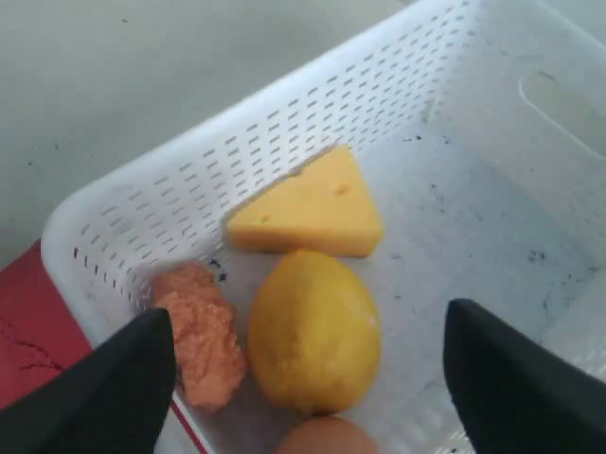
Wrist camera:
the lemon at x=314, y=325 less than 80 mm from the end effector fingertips Yes.
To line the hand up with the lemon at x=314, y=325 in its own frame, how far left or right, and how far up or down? 4 mm right, then 24 mm down.
